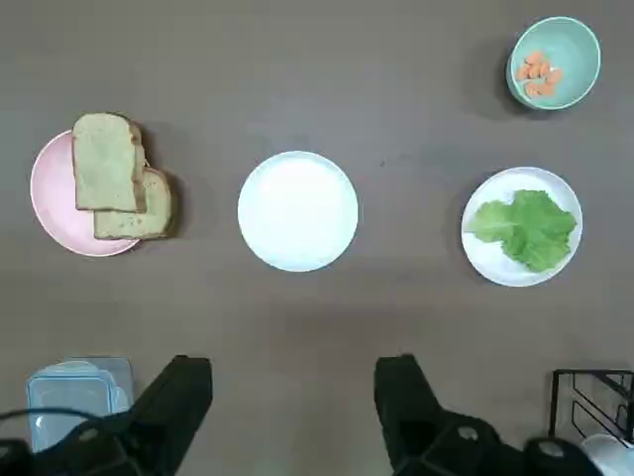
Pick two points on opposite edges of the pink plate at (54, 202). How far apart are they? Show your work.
Actual size ≈ 18.4 cm
Edge pixels: (40, 153), (104, 256)
Apparent size = √((104 − 40)² + (256 − 153)²) = 121 px
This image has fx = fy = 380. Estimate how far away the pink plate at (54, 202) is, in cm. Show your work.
Depth = focal length × actual size / apparent size = 380 × 18.4 / 121 = 57.8 cm
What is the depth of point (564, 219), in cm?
58.4
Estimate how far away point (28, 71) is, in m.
0.594
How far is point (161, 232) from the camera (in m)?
0.573
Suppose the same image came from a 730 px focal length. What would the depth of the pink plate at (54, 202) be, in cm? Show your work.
Depth = focal length × actual size / apparent size = 730 × 18.4 / 121 = 111.0 cm
